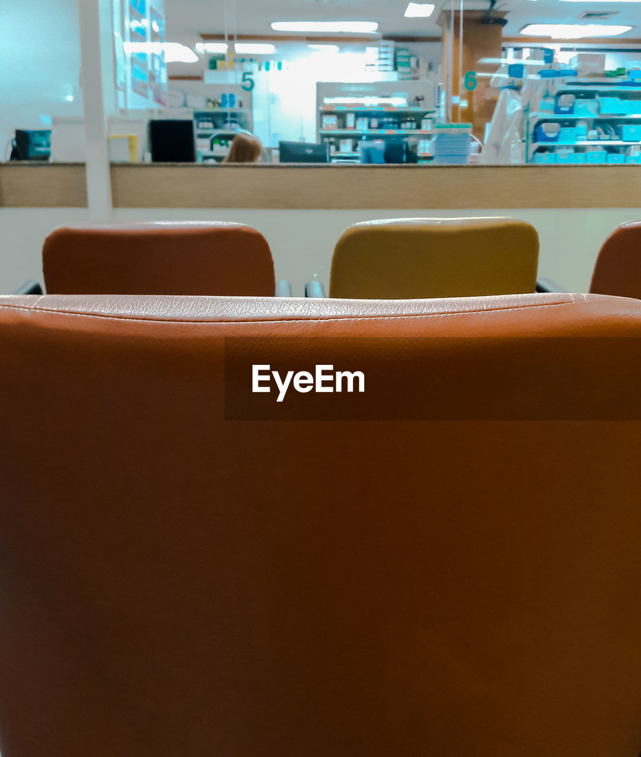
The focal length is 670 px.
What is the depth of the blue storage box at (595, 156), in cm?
763.3
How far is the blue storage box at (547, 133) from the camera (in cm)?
665.2
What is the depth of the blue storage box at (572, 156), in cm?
737.1
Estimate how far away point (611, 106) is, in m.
7.621
